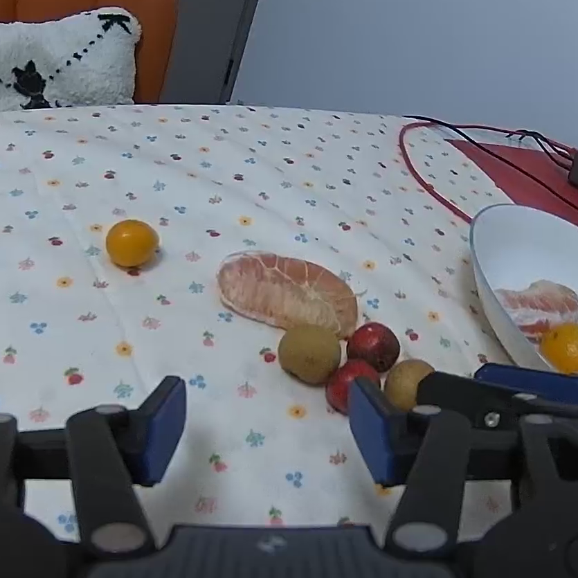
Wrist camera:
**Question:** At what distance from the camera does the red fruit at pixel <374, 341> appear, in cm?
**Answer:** 23.2

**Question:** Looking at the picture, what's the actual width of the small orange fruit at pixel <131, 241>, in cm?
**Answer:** 2.7

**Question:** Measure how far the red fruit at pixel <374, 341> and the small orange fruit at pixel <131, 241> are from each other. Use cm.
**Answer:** 12.5

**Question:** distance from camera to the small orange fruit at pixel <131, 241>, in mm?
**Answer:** 247

